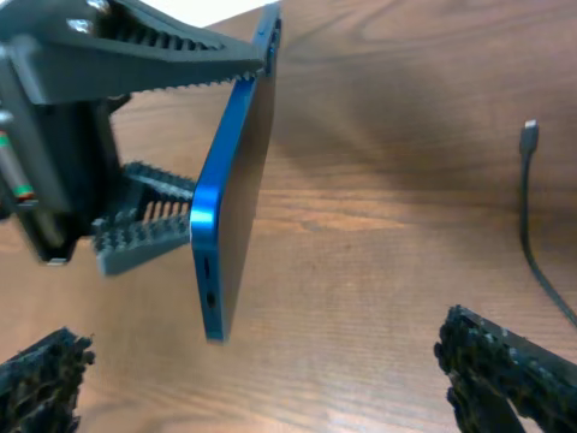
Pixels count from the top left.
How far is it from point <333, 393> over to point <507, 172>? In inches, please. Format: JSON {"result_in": 9.5}
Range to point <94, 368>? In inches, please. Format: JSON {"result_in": 17.1}
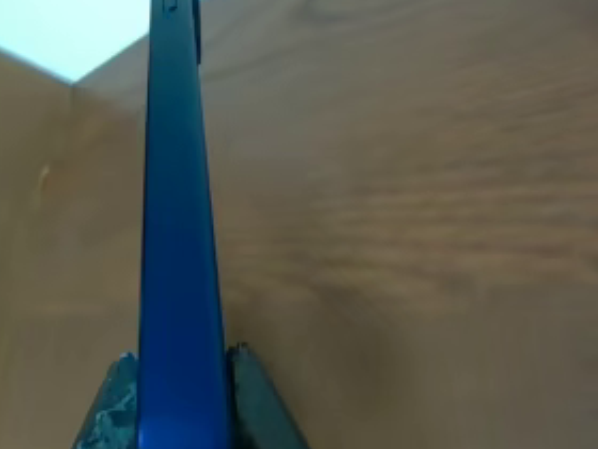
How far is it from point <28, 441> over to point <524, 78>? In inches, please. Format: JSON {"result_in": 22.8}
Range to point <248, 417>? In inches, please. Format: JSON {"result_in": 3.0}
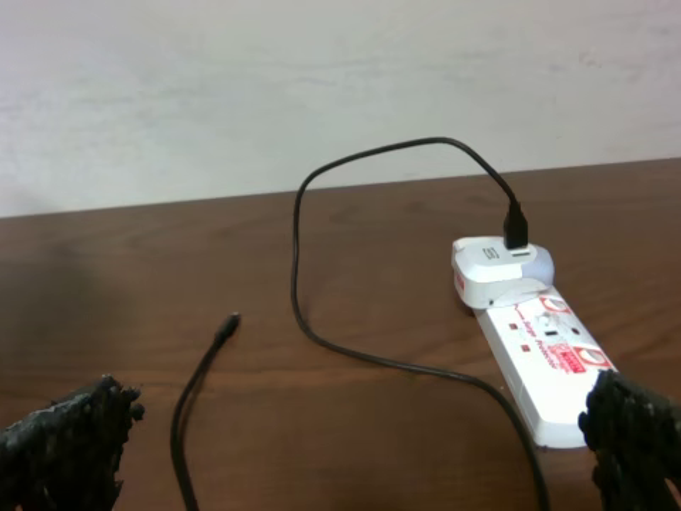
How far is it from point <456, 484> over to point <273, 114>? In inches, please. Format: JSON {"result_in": 18.0}
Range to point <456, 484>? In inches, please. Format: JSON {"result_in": 10.0}
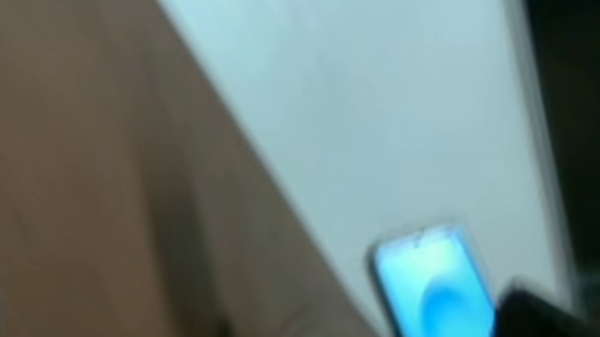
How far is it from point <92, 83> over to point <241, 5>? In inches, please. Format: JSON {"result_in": 9.3}
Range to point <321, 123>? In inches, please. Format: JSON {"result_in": 28.7}
